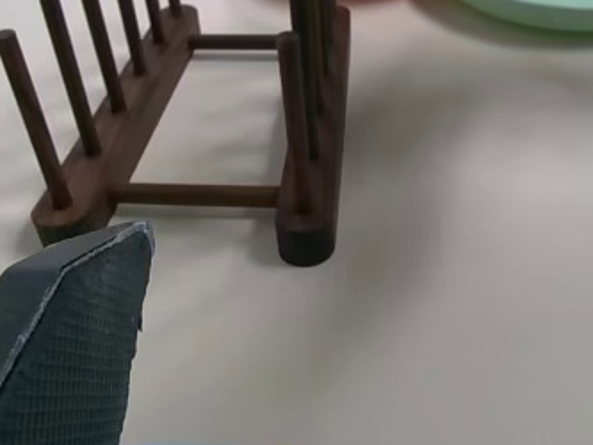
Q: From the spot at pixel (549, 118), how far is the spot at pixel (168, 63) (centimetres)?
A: About 21.0 cm apart.
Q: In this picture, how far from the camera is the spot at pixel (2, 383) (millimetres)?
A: 64 mm or so.
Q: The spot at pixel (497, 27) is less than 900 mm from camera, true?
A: yes
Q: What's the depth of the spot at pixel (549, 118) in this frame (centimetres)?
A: I'd estimate 35.2 cm.
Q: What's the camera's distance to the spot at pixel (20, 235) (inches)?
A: I'd say 12.3 in.
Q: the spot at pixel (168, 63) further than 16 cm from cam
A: yes
